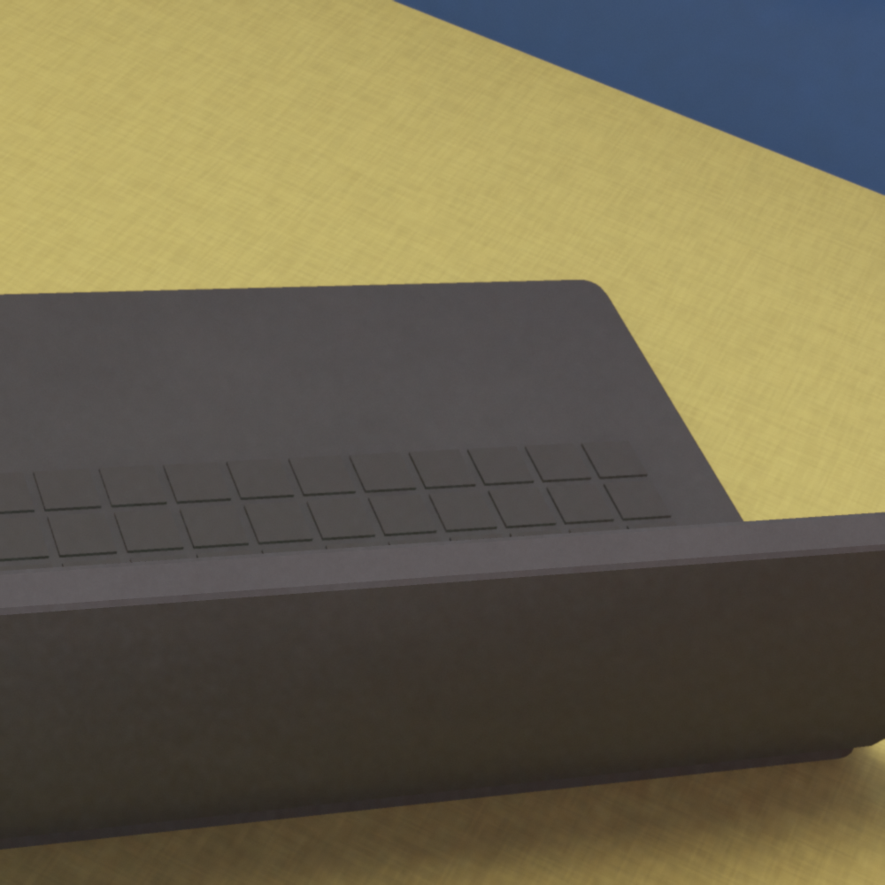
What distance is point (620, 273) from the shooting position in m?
0.89

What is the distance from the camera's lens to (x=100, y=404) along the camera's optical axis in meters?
0.75

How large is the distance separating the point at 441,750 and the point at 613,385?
22.6cm

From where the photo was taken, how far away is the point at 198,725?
0.55 metres

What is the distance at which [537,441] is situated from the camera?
0.79m

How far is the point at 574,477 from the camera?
0.77 meters

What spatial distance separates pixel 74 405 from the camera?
0.75 m

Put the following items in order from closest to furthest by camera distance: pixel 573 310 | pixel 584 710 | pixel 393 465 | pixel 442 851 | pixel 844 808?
1. pixel 584 710
2. pixel 442 851
3. pixel 844 808
4. pixel 393 465
5. pixel 573 310

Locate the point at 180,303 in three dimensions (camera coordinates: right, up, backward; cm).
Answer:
(-8.2, 4.4, -80.1)

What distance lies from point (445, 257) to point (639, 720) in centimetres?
28.3

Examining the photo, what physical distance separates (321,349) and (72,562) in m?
0.13

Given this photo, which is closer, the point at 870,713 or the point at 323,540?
the point at 870,713

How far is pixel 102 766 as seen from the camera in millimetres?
569

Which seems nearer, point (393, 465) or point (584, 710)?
point (584, 710)

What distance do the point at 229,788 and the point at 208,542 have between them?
114mm

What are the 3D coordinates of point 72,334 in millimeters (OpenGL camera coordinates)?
(-112, 33, -777)

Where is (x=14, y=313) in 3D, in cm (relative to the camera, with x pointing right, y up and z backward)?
(-13.0, 3.9, -77.8)

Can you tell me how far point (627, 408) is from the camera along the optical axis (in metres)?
0.81

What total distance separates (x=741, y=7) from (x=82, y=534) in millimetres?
372

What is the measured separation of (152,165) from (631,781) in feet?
0.99

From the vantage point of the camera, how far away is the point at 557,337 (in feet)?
2.72

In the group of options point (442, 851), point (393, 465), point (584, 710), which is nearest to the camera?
point (584, 710)
